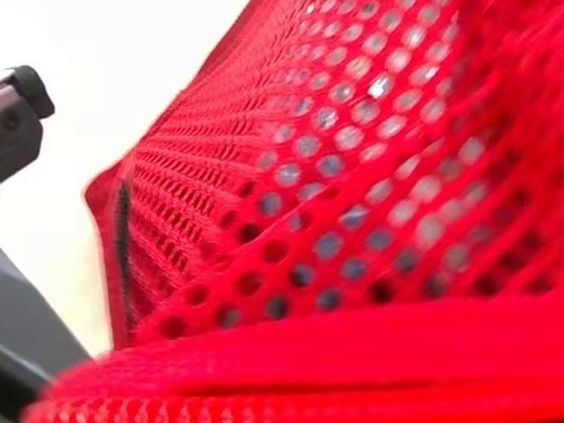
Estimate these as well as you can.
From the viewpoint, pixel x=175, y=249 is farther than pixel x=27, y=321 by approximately 33mm.
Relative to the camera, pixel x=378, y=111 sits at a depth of 91mm.
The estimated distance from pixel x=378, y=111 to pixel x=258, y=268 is 32mm.
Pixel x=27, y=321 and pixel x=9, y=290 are 6mm apart.
